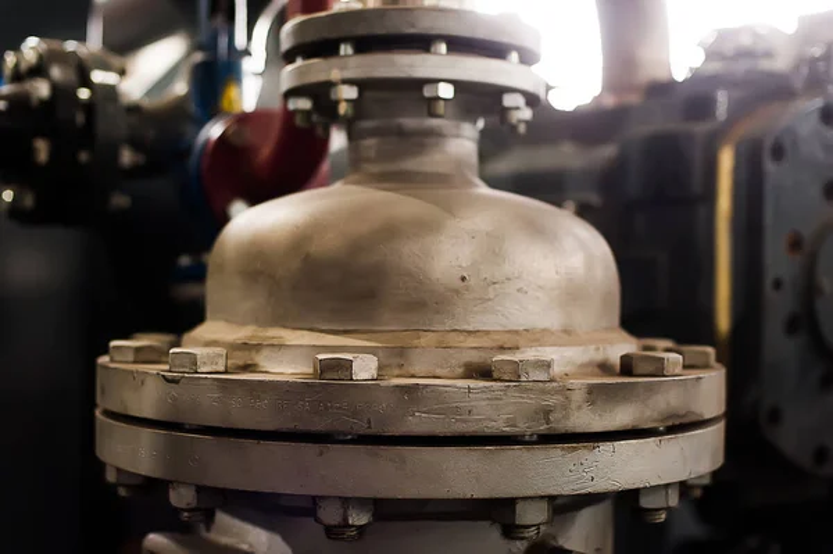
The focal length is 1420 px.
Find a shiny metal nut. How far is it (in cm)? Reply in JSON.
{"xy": [346, 367], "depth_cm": 72.4}
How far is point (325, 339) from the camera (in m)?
0.783
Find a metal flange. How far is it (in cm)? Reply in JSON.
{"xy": [407, 463], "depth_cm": 71.8}
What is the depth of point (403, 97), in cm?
87.5
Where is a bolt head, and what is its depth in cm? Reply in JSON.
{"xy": [651, 364], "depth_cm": 78.7}
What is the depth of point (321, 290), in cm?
79.1
